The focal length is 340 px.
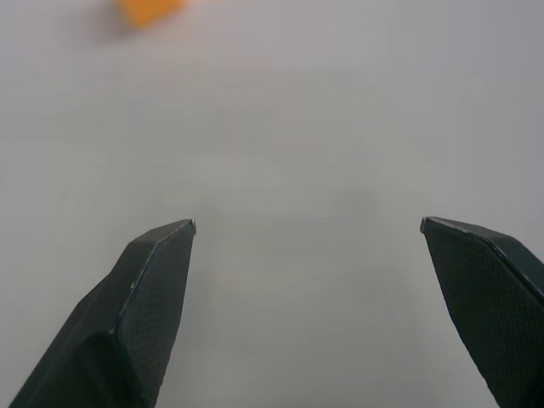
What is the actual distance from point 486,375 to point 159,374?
69 millimetres

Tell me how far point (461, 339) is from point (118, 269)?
0.258 ft

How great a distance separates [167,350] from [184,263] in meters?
0.024

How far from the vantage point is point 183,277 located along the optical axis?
8.9 cm

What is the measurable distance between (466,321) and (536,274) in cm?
2.1

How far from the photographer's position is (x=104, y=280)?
6.5 cm

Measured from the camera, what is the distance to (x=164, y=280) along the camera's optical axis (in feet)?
0.245

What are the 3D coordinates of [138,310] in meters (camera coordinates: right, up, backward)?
(-0.025, -0.020, -0.062)

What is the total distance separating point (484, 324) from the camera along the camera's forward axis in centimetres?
7.1

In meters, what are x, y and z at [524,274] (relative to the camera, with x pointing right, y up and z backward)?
(0.048, -0.013, -0.063)

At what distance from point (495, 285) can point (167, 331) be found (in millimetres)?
71

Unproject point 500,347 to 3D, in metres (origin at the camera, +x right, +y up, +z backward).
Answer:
(0.046, -0.029, -0.067)

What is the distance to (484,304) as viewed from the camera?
0.072m

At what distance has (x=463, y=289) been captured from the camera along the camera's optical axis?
0.079 meters

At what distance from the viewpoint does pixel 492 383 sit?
6.8cm

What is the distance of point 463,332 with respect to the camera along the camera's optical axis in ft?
0.254

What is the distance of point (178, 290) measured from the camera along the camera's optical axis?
0.084 meters
